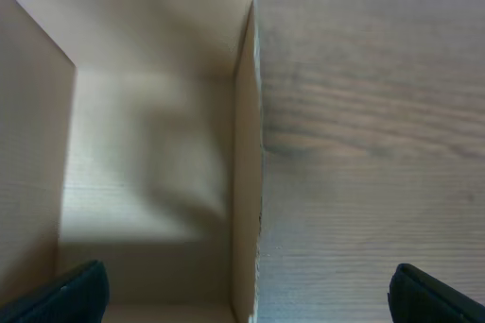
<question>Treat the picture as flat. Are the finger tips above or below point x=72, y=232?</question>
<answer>Below.</answer>
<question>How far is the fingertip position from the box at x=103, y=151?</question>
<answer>19.0 cm.</answer>
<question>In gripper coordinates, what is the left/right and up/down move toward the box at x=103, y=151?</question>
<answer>11.2 cm left, then 2.0 cm down.</answer>
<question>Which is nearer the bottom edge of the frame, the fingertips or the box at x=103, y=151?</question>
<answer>The fingertips.</answer>
